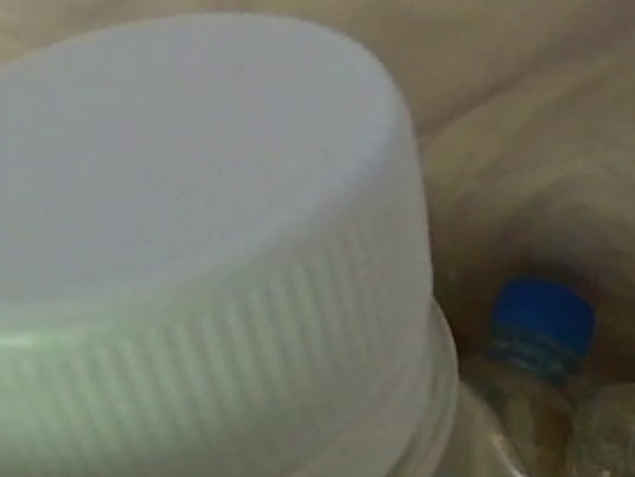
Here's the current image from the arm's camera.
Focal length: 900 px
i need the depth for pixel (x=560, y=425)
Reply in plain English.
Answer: 26.3 cm or so.
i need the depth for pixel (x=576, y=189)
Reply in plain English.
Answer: 22.4 cm or so.
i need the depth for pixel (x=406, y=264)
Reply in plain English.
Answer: 7.0 cm or so.
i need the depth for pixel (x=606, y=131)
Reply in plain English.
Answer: 19.5 cm or so.
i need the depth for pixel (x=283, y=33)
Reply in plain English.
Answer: 7.9 cm or so.
